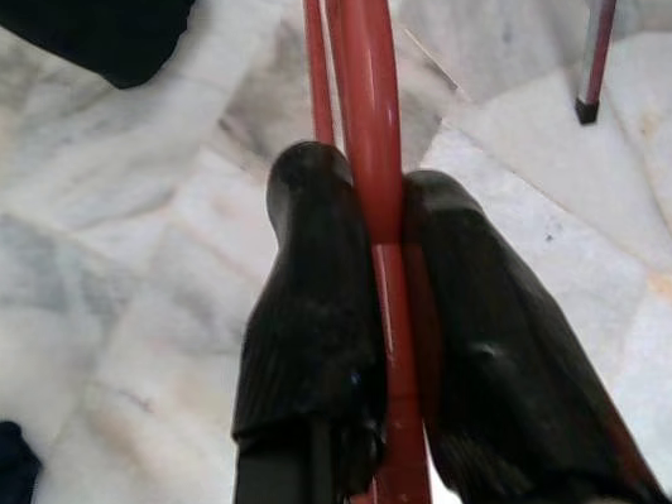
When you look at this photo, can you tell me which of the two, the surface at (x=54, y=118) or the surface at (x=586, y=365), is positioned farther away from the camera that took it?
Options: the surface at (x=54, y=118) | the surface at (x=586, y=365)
the surface at (x=54, y=118)
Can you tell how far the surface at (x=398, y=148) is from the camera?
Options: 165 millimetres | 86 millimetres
86 millimetres
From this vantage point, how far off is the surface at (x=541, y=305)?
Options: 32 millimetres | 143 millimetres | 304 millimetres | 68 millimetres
68 millimetres
